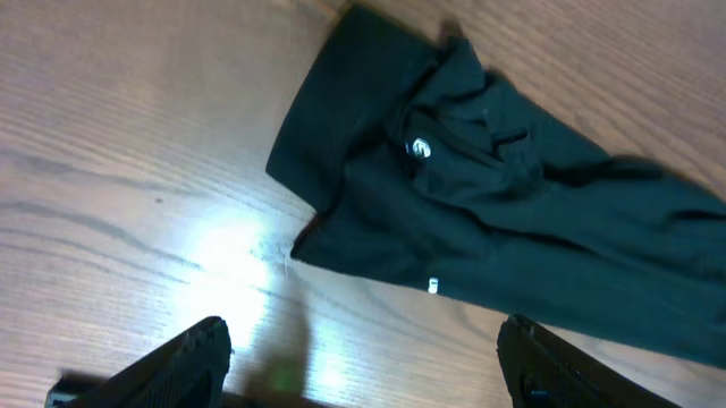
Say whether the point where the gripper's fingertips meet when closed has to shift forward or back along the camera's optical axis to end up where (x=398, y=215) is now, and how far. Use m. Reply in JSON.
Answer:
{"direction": "forward", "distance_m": 0.260}

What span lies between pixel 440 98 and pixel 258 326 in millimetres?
285

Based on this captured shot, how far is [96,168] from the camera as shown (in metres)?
0.316

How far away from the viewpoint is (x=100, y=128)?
1.018 ft

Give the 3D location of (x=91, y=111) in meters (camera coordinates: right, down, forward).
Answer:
(-0.231, -0.078, 0.307)

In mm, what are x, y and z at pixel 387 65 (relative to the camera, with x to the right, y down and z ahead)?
(20, -128, 338)

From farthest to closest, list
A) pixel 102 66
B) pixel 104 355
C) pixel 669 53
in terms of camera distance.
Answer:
pixel 669 53 > pixel 104 355 > pixel 102 66

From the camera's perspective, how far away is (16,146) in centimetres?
30.2

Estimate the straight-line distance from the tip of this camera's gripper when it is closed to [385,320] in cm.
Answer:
30.9

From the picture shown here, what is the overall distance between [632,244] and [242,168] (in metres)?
0.423

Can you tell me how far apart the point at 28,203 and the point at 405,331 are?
1.210 ft

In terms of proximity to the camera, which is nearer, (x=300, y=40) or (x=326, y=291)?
(x=300, y=40)

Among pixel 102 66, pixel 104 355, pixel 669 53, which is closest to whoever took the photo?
pixel 102 66

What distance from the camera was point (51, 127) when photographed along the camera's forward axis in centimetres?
30.4

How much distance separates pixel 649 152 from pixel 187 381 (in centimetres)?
49.5

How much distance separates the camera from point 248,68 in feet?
1.055

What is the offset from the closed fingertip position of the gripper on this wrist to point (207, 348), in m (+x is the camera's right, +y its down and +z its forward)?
(-0.035, -0.001, -0.013)

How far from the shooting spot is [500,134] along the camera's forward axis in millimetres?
354

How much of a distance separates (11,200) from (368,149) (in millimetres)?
309

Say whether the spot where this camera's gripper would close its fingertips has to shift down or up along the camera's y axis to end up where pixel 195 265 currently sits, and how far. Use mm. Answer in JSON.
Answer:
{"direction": "down", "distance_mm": 24}

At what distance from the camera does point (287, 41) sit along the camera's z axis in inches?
12.72

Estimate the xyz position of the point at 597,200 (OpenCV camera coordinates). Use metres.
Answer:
(0.245, -0.004, 0.387)

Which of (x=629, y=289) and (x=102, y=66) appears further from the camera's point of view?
(x=629, y=289)

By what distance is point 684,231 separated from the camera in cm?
41.8

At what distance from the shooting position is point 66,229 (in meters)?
0.320

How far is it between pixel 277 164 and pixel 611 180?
346 millimetres

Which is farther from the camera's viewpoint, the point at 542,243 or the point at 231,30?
the point at 542,243
